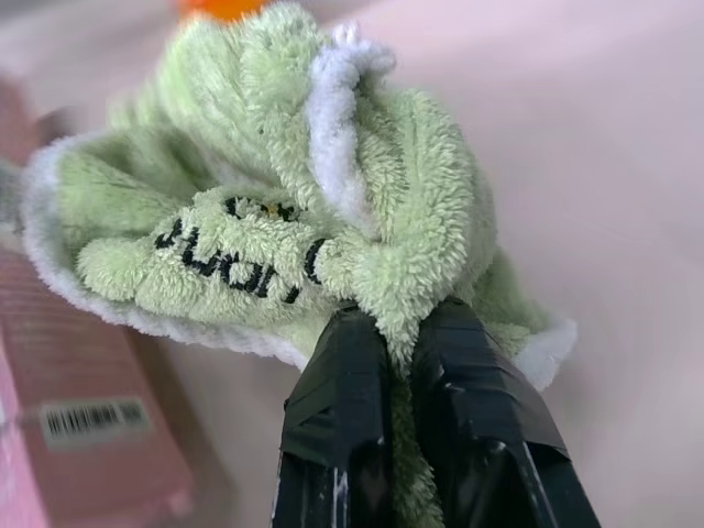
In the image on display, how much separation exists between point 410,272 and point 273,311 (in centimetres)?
3.2

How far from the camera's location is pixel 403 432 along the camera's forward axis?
70 millimetres

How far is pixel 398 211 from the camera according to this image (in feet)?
0.271

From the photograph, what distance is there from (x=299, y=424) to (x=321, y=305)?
30mm

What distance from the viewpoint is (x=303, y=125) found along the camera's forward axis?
8.9cm

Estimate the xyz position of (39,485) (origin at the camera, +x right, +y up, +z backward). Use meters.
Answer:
(-0.086, -0.062, -0.119)

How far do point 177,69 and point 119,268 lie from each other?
0.188 feet

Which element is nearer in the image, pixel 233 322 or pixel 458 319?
pixel 458 319

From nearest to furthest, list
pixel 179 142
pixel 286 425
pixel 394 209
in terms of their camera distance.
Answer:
pixel 286 425
pixel 394 209
pixel 179 142

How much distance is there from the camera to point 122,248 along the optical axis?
97mm

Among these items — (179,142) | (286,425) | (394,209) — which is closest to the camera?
(286,425)

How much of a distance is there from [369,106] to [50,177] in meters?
0.080

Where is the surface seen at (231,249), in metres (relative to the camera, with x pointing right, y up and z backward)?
(-0.025, 0.003, -0.091)

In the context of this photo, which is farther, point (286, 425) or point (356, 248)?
point (356, 248)

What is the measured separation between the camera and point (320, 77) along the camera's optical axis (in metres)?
0.087

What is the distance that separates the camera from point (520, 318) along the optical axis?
0.107m

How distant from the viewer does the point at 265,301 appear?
0.090m

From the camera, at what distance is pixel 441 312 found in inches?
2.88

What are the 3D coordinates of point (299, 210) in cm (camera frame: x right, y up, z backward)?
(-1.1, 1.2, -9.7)

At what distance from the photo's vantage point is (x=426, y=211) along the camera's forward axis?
0.079m

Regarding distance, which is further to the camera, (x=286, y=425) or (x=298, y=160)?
(x=298, y=160)

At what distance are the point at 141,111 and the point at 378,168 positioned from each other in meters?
0.088
